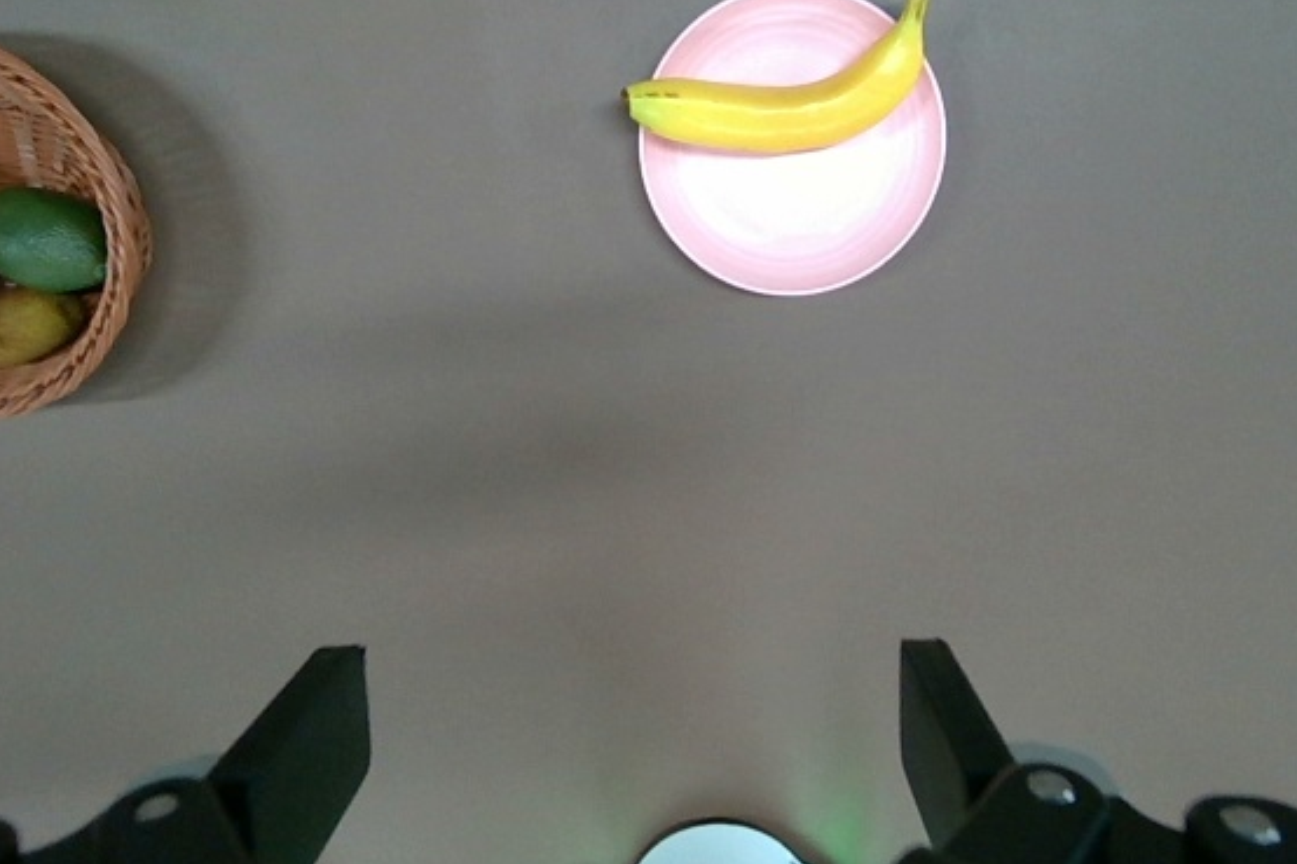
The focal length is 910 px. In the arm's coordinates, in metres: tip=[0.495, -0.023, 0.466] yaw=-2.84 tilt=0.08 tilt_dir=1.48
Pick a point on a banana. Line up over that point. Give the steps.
Banana: pixel (701, 113)
Where the gripper would land: (692, 286)
Error right in the image ≈ 0.008 m
Error up in the image ≈ 0.115 m
Image right, in the arm's axes = (cos(yaw), sin(yaw)) = (cos(-2.84), sin(-2.84)) = (-0.955, -0.297)
Image up, in the arm's axes = (-sin(yaw), cos(yaw)) = (0.297, -0.955)
Move = error right × image right + error up × image up = 0.008 × (-0.955, -0.297) + 0.115 × (0.297, -0.955) = (0.027, -0.112) m
Goal = tip + move = (0.495, -0.023) + (0.027, -0.112) = (0.522, -0.135) m
Length of the move = √(0.027² + (-0.112)²) = 0.115 m
Lined up before moving (within 0.02 m)? 0.115 ≥ 0.02, so no
